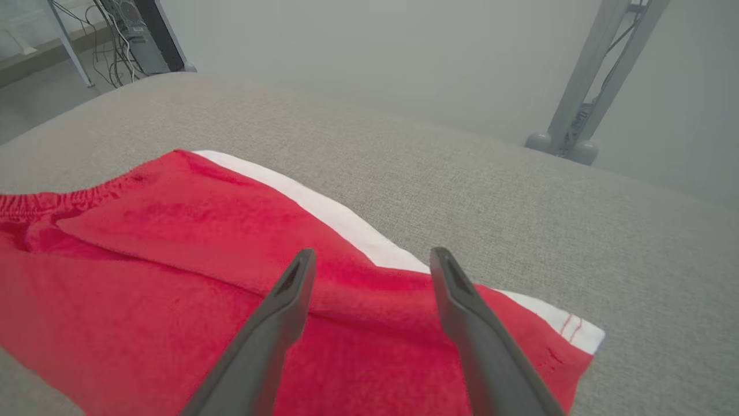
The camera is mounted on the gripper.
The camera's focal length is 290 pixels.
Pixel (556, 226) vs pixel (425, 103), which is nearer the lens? pixel (556, 226)
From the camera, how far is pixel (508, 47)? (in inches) 17.1 in
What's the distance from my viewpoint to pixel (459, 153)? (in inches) 10.3 in
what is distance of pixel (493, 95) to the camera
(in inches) 19.4 in
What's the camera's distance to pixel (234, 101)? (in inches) 13.9 in
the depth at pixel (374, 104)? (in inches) 24.2 in
